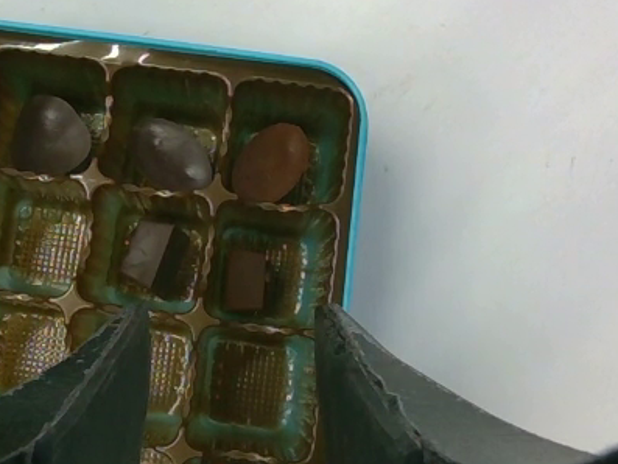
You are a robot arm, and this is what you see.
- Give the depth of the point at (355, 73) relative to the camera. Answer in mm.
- It's about 289 millimetres away.
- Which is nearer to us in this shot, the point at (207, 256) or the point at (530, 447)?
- Should be the point at (530, 447).
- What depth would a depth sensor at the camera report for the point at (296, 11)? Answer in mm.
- Its depth is about 291 millimetres.
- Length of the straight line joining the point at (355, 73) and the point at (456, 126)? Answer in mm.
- 48 millimetres
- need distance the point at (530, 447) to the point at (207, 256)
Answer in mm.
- About 171 millimetres.
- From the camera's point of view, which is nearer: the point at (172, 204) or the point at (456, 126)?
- The point at (172, 204).
